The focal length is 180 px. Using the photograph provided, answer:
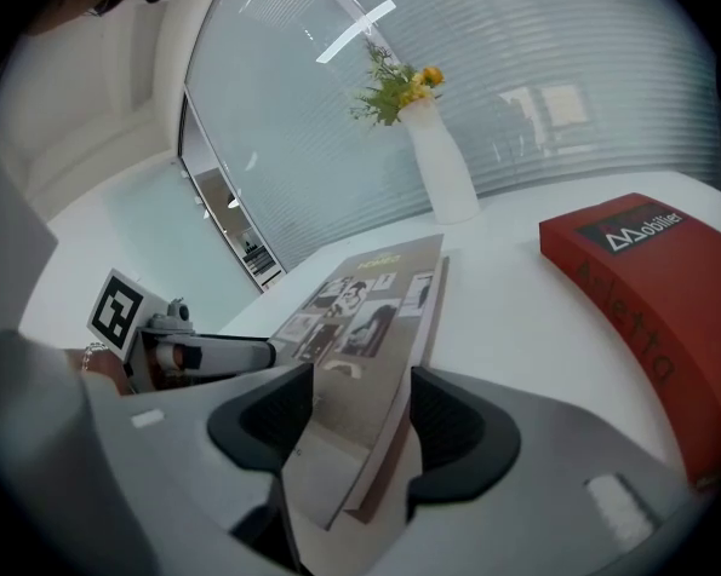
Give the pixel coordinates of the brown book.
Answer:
(364,312)

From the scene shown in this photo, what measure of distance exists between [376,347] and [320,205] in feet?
2.321

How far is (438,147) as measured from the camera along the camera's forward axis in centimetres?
26.1

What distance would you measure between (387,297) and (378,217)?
0.504 meters

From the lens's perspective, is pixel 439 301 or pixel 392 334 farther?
pixel 439 301

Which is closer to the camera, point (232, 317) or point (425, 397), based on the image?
point (425, 397)

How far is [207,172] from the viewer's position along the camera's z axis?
5.368ft

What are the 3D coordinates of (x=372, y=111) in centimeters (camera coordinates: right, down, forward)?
(2.3, -33.8, 26.5)

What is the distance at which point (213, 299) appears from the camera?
159.6 cm

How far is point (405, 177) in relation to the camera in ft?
1.538

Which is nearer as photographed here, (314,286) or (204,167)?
(314,286)

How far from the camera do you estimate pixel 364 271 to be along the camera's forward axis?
0.731 ft

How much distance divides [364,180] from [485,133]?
14.78 inches

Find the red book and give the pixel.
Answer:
(648, 276)

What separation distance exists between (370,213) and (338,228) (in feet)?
0.562

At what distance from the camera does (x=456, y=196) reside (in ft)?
0.981

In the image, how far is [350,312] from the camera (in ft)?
0.584

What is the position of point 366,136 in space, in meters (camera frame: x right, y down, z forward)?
(0.018, -0.448, 0.441)

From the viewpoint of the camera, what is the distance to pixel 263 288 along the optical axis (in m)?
2.016
